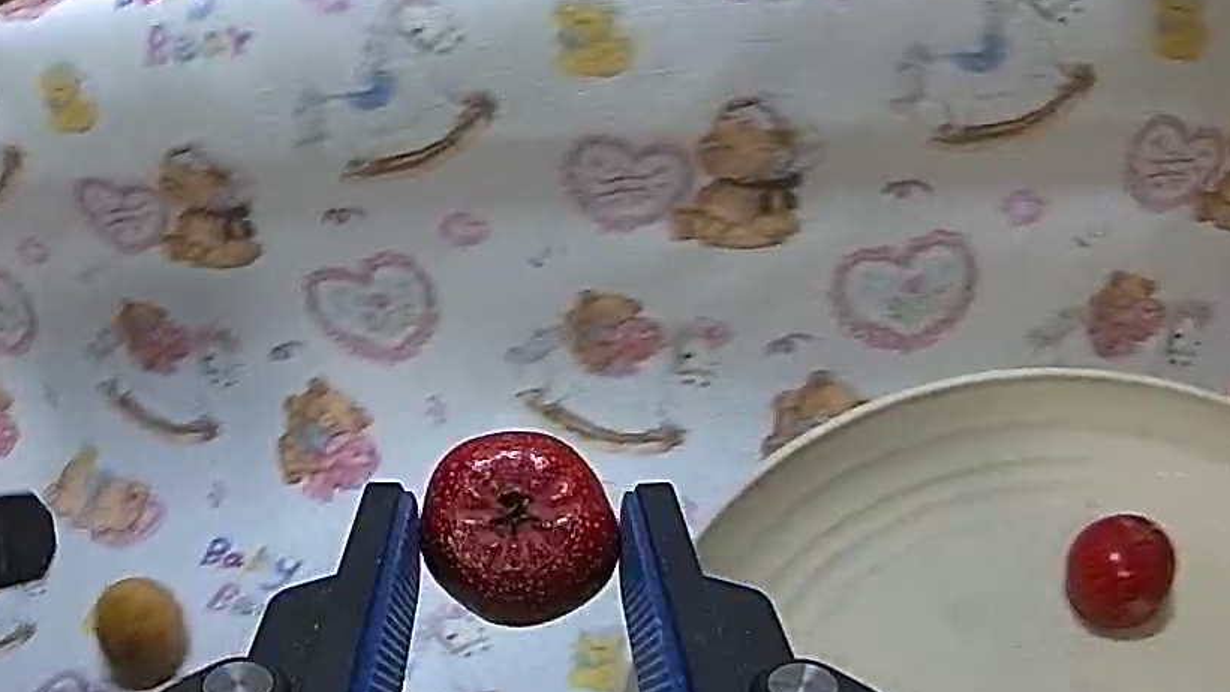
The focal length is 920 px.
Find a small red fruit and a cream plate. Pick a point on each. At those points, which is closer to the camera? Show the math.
Small red fruit: at (514, 521), depth ≈ 11.6 cm
Cream plate: at (905, 569), depth ≈ 18.6 cm
Comparison: 11.6 < 18.6
Closer: small red fruit
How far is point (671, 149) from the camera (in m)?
0.20
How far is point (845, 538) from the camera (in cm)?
19.3
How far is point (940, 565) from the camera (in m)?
0.18
